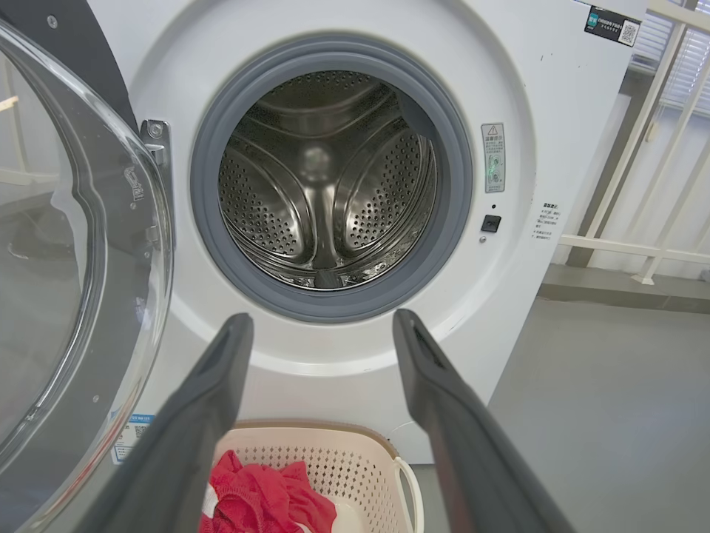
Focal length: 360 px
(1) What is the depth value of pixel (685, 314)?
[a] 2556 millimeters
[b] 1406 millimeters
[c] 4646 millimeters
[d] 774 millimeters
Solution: b
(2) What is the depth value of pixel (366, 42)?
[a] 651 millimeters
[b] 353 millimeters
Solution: b
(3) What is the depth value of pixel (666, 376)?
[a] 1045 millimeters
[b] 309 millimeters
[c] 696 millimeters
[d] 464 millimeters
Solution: a
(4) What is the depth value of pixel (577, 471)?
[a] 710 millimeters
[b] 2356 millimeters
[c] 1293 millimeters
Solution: a
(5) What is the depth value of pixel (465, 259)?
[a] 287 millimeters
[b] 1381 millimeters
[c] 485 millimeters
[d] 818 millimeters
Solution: c
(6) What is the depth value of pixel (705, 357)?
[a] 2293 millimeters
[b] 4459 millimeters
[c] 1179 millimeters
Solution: c
